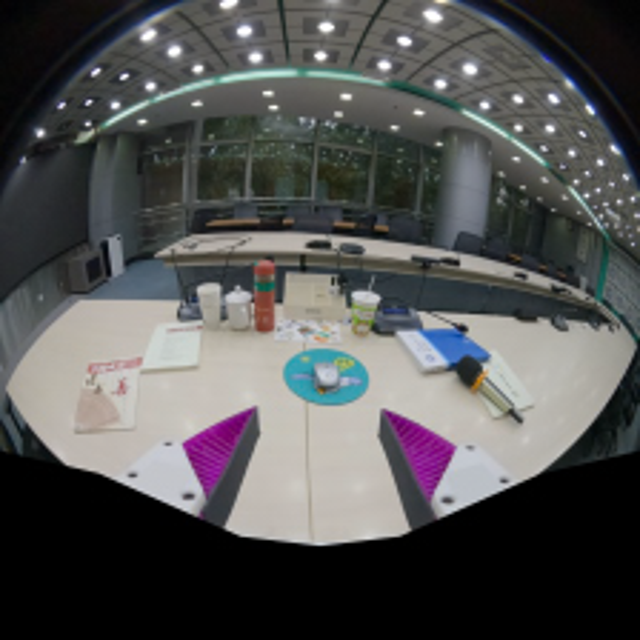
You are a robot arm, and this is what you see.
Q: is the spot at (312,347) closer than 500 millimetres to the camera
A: no
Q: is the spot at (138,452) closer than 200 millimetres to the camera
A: no
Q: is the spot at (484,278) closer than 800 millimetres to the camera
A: no
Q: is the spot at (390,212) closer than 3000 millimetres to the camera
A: no
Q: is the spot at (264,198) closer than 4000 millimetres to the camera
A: no
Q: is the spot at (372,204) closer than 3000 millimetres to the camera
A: no
